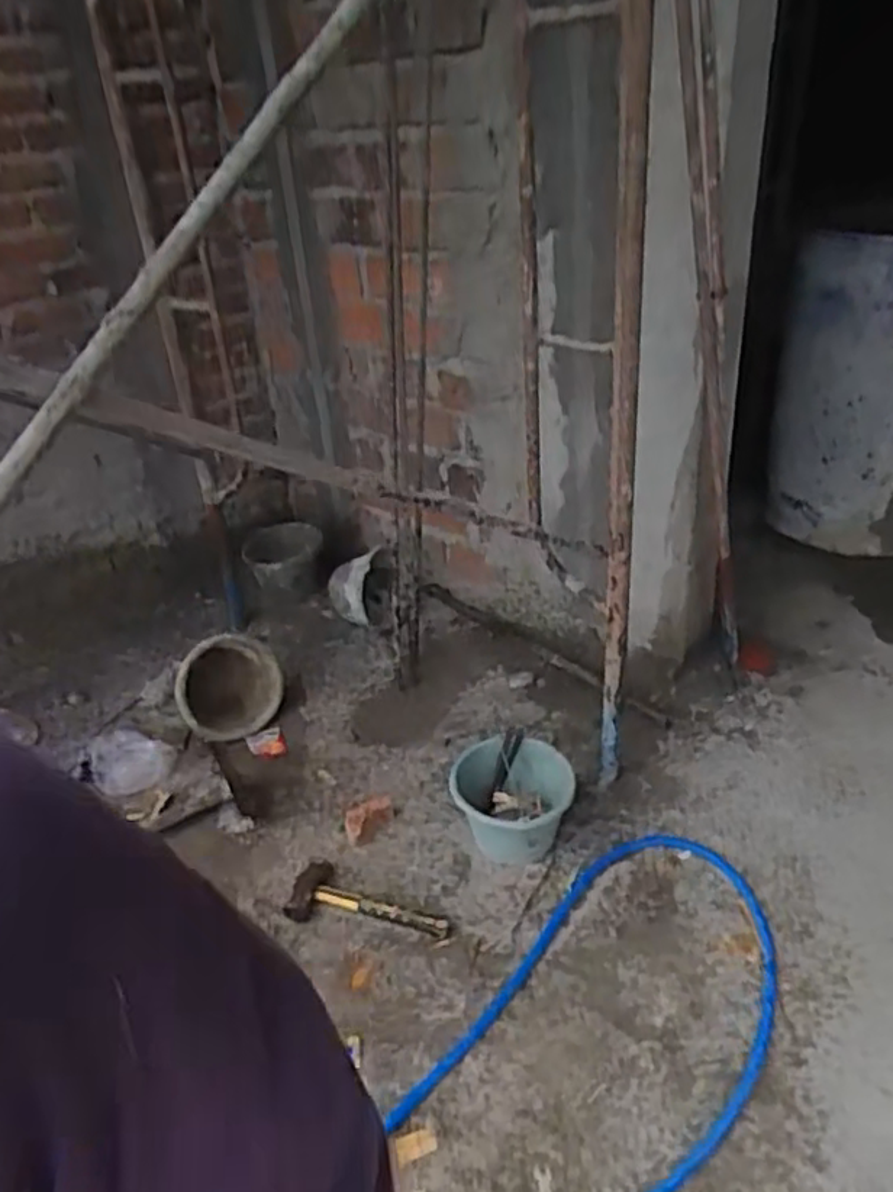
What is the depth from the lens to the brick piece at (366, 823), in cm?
173.9
